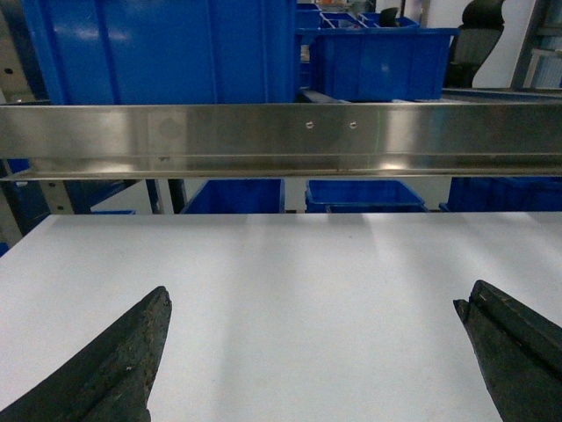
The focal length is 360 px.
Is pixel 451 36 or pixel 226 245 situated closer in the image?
pixel 226 245

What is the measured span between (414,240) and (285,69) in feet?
0.958

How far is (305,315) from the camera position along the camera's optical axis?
0.385 m

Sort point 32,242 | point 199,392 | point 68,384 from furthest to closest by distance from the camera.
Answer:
point 32,242 > point 199,392 > point 68,384

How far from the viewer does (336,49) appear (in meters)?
0.880

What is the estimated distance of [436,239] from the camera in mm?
512

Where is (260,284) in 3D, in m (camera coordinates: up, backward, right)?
(-0.076, -0.429, -0.035)

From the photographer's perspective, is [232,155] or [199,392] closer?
[199,392]

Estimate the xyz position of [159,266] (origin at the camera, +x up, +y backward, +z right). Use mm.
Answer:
(-59, -460, -167)

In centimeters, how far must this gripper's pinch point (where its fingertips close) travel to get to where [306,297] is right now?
31.5

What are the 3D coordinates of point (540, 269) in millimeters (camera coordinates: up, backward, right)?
(-62, -455, 322)

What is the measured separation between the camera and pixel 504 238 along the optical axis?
515mm

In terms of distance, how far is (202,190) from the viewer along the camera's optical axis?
1356mm

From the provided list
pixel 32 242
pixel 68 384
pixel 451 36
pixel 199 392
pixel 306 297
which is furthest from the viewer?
pixel 451 36

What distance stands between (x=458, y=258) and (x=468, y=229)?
8.4cm

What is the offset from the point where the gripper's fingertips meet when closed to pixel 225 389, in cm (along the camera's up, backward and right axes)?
(-12.4, -21.0, -6.4)

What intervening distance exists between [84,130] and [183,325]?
288mm

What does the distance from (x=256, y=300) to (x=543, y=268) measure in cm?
36.8

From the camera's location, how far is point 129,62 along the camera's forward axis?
44.0 cm

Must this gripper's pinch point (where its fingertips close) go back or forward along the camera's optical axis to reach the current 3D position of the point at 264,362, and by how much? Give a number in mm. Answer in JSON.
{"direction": "forward", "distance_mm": 234}

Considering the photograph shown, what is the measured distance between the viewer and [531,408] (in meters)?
0.079

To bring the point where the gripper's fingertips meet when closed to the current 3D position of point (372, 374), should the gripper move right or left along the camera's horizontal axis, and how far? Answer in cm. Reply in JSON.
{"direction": "right", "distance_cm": 6.7}

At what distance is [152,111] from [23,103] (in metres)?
0.215

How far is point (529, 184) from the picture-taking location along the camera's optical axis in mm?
816

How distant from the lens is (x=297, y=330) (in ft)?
1.207

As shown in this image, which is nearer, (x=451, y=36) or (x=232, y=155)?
(x=232, y=155)

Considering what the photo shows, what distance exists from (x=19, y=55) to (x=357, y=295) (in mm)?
596
